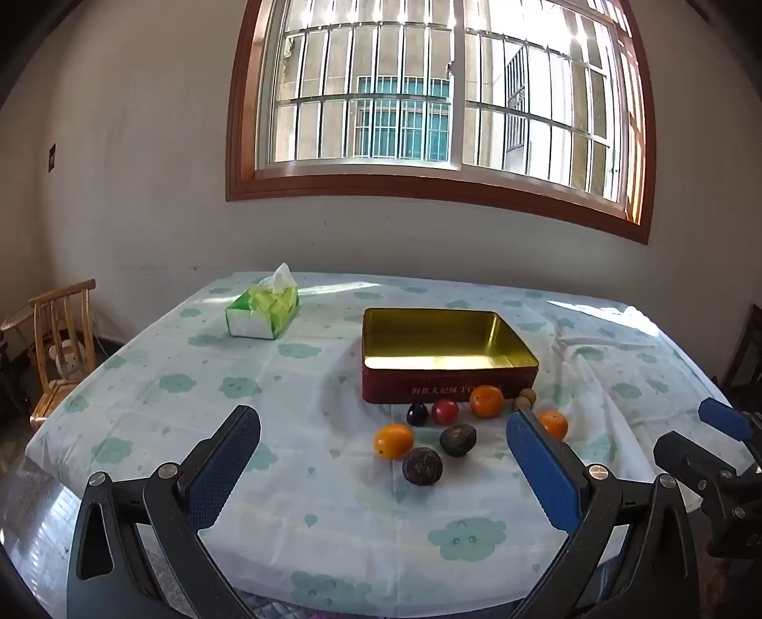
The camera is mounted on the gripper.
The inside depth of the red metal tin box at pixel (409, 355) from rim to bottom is 4 cm.
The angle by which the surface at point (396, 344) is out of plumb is 88 deg.
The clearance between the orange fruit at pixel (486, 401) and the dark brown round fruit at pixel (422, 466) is 10 cm.
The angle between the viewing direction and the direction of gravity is 67 deg.
